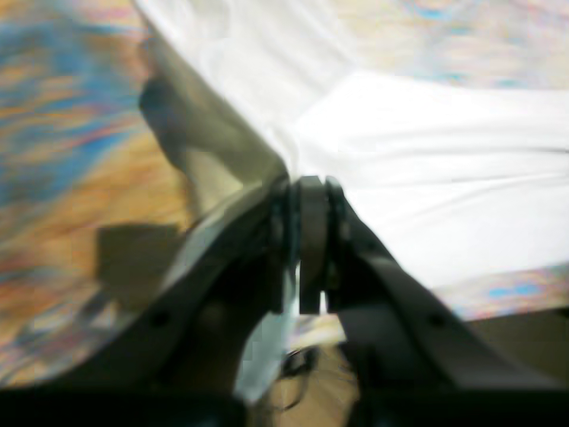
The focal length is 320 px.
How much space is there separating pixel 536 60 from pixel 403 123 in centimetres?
14.1

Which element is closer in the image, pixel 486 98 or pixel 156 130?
pixel 156 130

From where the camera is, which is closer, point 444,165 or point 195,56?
point 195,56

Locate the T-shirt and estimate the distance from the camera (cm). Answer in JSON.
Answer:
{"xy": [453, 178], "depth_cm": 25.5}

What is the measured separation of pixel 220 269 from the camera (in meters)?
0.077

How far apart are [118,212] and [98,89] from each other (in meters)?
0.072

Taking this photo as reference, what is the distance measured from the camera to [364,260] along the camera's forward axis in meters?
0.077

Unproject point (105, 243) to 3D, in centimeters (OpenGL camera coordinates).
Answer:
(-10.9, -1.8, -20.4)

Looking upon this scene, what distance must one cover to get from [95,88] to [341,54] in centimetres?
15.5

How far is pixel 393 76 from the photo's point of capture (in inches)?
9.11

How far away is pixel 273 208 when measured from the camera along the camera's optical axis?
0.100 meters

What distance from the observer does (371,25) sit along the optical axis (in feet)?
0.731

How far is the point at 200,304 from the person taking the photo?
67 millimetres

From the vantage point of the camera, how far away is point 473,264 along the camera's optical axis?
0.269 m

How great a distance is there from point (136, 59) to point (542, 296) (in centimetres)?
38.6

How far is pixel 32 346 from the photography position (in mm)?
200

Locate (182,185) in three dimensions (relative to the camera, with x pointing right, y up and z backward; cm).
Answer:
(-6.4, 1.7, -20.8)
